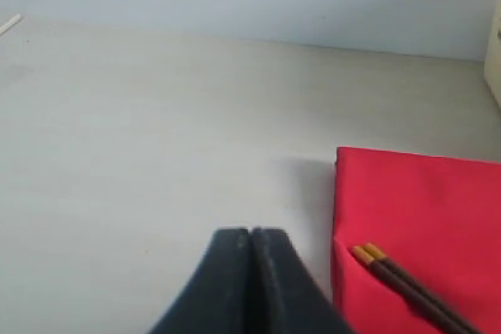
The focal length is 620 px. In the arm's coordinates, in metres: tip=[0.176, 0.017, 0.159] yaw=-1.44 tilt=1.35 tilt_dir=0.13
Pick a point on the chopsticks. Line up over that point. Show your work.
Chopsticks: pixel (429, 306)
Spot straight below the gripper: below the image
Offset right in the image ≈ 0.103 m
Offset up in the image ≈ 0.149 m
Image right, in the arm's axes = (cos(yaw), sin(yaw)) = (cos(-1.44), sin(-1.44)) = (0.130, -0.991)
Image up, in the arm's axes = (-sin(yaw), cos(yaw)) = (0.991, 0.130)
Move = offset right × image right + offset up × image up = 0.103 × (0.130, -0.991) + 0.149 × (0.991, 0.130) = (0.161, -0.083) m
Goal = tip + move = (0.176, 0.017) + (0.161, -0.083) = (0.337, -0.066) m
Length of the move = √(0.161² + (-0.083)²) = 0.181 m
Lined up already (within 0.02 m)? 0.181 ≥ 0.02, so no
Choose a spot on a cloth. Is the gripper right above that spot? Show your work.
Cloth: pixel (440, 210)
Spot straight below the gripper: below the image
Offset right in the image ≈ 0.131 m
Offset up in the image ≈ 0.232 m
Image right, in the arm's axes = (cos(yaw), sin(yaw)) = (cos(-1.44), sin(-1.44)) = (0.130, -0.991)
Image up, in the arm's axes = (-sin(yaw), cos(yaw)) = (0.991, 0.130)
Move = offset right × image right + offset up × image up = 0.131 × (0.130, -0.991) + 0.232 × (0.991, 0.130) = (0.247, -0.100) m
Goal = tip + move = (0.176, 0.017) + (0.247, -0.100) = (0.423, -0.083) m
Length of the move = √(0.247² + (-0.100)²) = 0.266 m
Lined up (within 0.02 m)? 0.266 ≥ 0.02, so no
